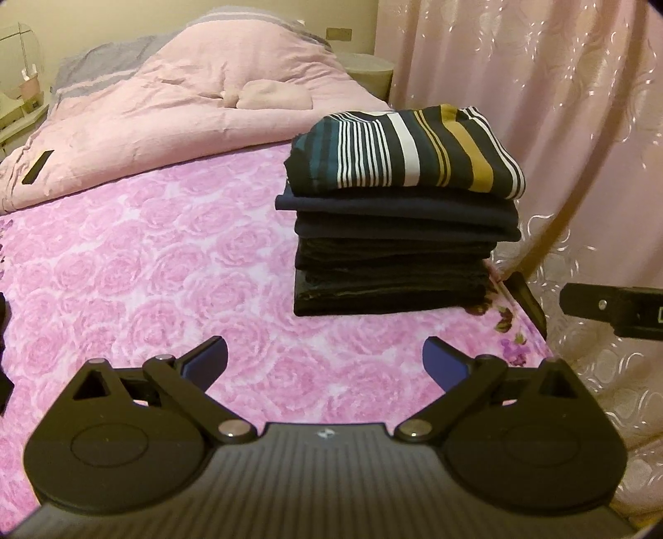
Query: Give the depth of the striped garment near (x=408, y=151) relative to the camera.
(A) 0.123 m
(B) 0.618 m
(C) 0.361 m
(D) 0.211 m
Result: C
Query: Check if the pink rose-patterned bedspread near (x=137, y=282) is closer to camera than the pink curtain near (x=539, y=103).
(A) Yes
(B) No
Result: A
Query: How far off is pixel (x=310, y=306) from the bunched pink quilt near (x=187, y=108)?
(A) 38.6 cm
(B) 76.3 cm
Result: B
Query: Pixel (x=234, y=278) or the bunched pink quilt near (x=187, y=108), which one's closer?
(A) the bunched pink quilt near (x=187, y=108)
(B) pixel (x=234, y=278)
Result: B
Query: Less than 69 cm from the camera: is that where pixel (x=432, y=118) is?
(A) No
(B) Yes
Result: B
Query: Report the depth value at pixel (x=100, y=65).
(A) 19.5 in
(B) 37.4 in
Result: B
